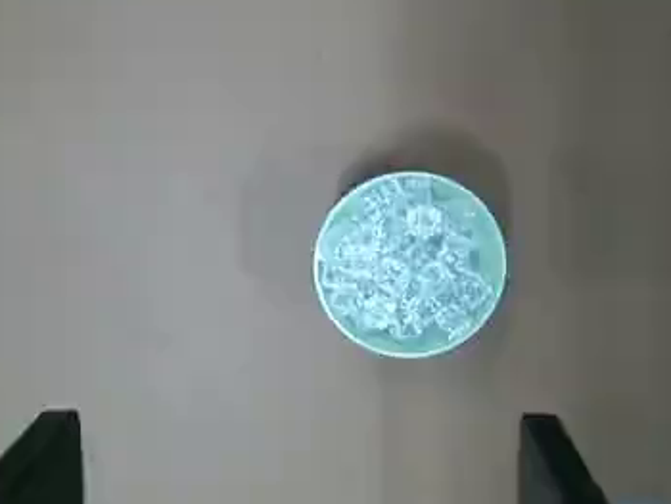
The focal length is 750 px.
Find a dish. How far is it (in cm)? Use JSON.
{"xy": [413, 261], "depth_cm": 53.3}
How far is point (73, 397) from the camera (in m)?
0.59
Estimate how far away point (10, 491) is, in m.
0.11
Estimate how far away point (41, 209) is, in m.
0.57
